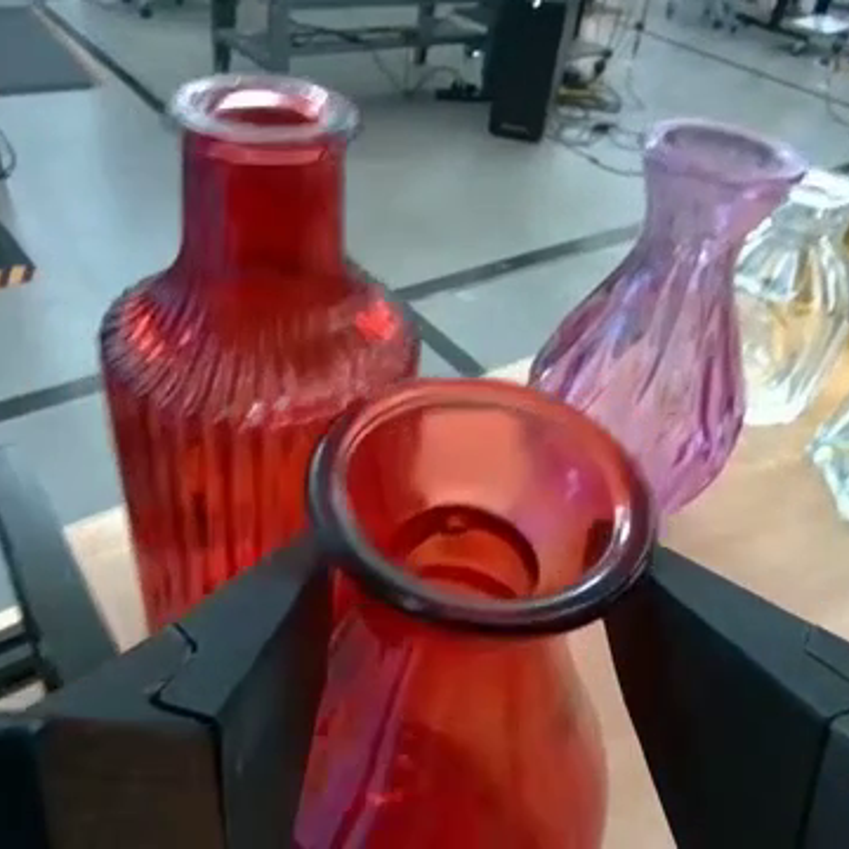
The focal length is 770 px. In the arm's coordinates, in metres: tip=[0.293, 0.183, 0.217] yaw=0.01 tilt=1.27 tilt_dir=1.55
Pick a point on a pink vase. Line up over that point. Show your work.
Pink vase: at (635, 362)
Going straight down, the gripper lands at: (478, 564)
Offset right in the image ≈ 0.049 m
Offset up in the image ≈ 0.089 m
Image right, in the arm's axes = (cos(yaw), sin(yaw)) = (cos(0.01), sin(0.01)) = (1.000, 0.010)
Image up, in the arm's axes = (-sin(yaw), cos(yaw)) = (-0.010, 1.000)
Move = offset right * image right + offset up * image up = 0.049 * (1.000, 0.010) + 0.089 * (-0.010, 1.000) = (0.048, 0.089) m
New position = tip + move = (0.293, 0.183) + (0.048, 0.089) = (0.341, 0.272) m
Length of the move = sqrt(0.048^2 + 0.089^2) = 0.101 m
Lined up to begin with (within 0.02 m)? 0.101 >= 0.02, so no
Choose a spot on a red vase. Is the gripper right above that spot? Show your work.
Red vase: at (253, 338)
Going straight down, the gripper lands at: (478, 564)
Offset right in the image ≈ -0.038 m
Offset up in the image ≈ 0.033 m
Image right, in the arm's axes = (cos(yaw), sin(yaw)) = (cos(0.01), sin(0.01)) = (1.000, 0.010)
Image up, in the arm's axes = (-sin(yaw), cos(yaw)) = (-0.010, 1.000)
Move = offset right * image right + offset up * image up = -0.038 * (1.000, 0.010) + 0.033 * (-0.010, 1.000) = (-0.038, 0.033) m
New position = tip + move = (0.293, 0.183) + (-0.038, 0.033) = (0.255, 0.216) m
Length of the move = sqrt((-0.038)^2 + 0.033^2) = 0.050 m
Lined up (within 0.02 m)? 0.050 >= 0.02, so no
